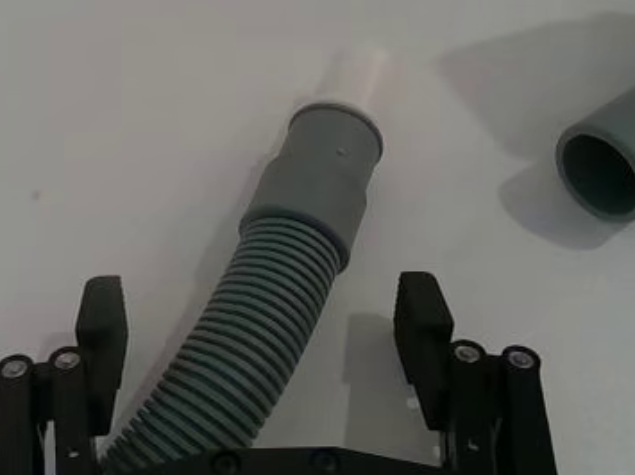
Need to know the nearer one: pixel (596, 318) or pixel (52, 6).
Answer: pixel (596, 318)
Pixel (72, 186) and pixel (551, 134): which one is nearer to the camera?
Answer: pixel (72, 186)
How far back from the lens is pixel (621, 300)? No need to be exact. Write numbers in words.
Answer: one hundred eighty-six millimetres
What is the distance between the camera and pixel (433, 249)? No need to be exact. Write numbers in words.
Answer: one hundred eighty-four millimetres
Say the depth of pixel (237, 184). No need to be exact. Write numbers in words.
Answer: one hundred ninety millimetres
